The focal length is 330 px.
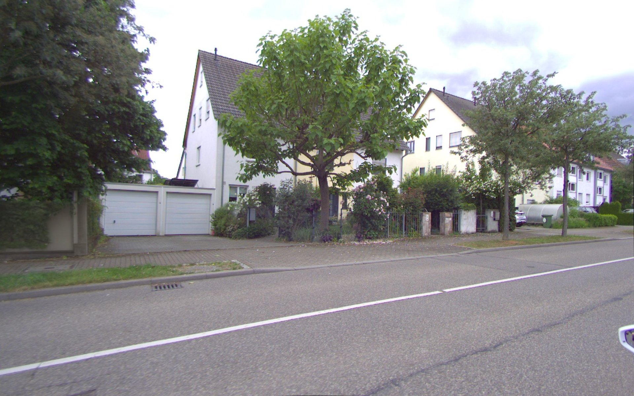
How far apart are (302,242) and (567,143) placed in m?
14.7

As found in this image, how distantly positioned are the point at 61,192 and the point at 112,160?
1.44 m

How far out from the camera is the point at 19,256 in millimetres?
7459

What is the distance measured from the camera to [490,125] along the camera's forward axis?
13.3 metres

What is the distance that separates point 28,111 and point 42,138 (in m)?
0.59

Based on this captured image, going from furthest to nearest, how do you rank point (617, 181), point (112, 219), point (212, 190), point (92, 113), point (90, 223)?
point (617, 181) → point (212, 190) → point (112, 219) → point (90, 223) → point (92, 113)

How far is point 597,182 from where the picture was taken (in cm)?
4286

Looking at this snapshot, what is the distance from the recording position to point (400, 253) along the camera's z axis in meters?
9.47

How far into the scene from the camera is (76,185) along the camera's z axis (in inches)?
326

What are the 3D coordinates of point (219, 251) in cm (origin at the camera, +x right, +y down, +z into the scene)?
(-271, 133, 875)

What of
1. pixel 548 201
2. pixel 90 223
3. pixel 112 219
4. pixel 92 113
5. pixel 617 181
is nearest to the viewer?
pixel 92 113

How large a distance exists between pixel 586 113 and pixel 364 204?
11.4 meters

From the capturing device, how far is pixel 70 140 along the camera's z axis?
765cm

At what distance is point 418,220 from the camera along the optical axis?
48.7 ft

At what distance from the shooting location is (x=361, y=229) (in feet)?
42.7

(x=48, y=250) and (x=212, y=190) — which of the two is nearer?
(x=48, y=250)

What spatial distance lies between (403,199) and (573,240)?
7.64m

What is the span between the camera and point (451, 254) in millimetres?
9783

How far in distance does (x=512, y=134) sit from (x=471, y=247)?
480 cm

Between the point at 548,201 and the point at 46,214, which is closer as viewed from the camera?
the point at 46,214

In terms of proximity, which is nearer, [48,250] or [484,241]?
[48,250]

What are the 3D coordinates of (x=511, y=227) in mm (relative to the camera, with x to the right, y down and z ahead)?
(10978, 1508, 18609)

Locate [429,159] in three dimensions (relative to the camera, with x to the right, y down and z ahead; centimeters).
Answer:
(1044, -372, 3075)
